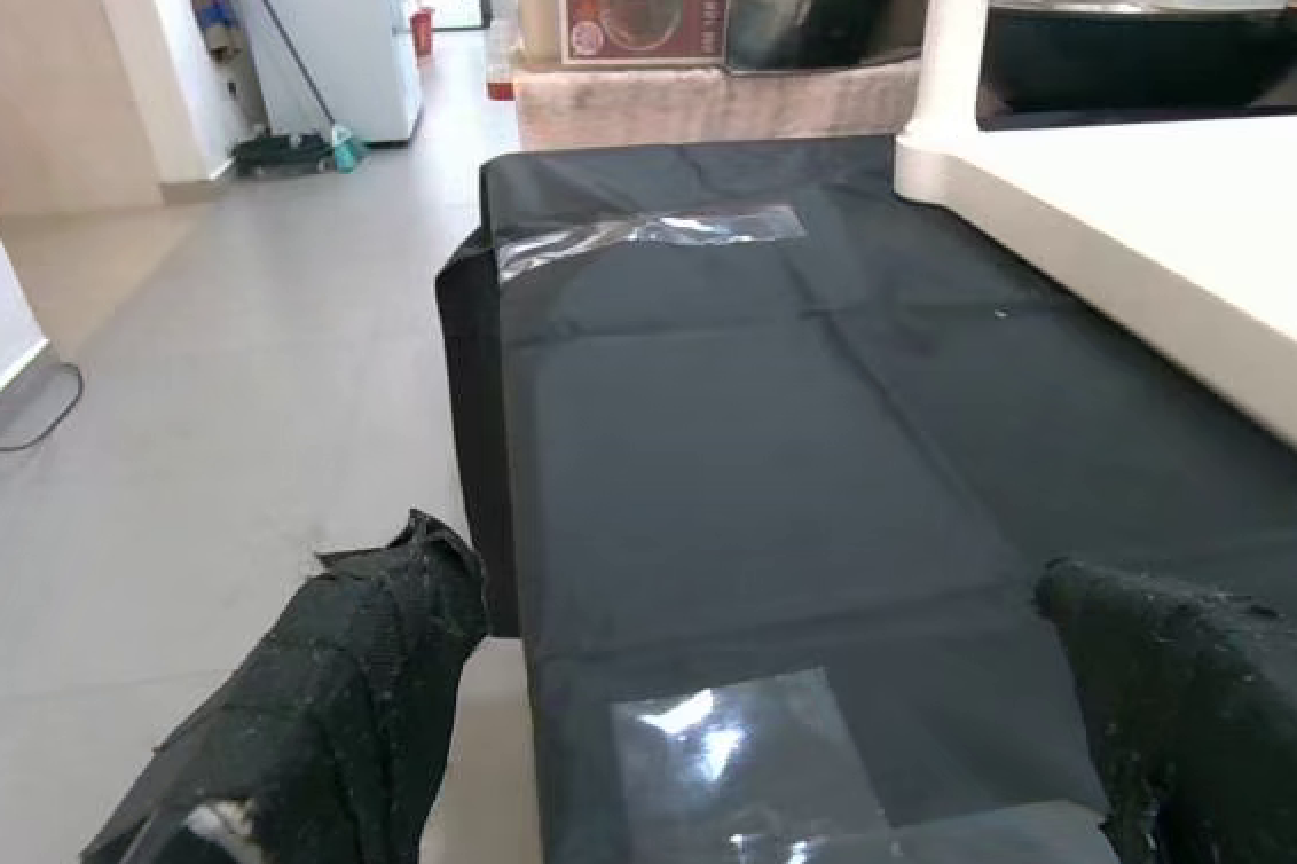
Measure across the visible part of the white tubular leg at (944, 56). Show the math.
Actual size ≈ 3.5 cm
Opposite edges: (923, 52), (982, 64)
Size in the image = √((982 - 923)² + (64 - 52)²) = 60 px
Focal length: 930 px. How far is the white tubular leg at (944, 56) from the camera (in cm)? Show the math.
Depth = focal length × actual size / size in the image = 930 × 3.5 / 60 = 54.2 cm
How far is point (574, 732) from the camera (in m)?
0.209
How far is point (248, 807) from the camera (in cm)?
6.0
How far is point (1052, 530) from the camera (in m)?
0.267
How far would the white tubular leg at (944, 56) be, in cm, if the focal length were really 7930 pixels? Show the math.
Depth = focal length × actual size / size in the image = 7930 × 3.5 / 60 = 462.6 cm
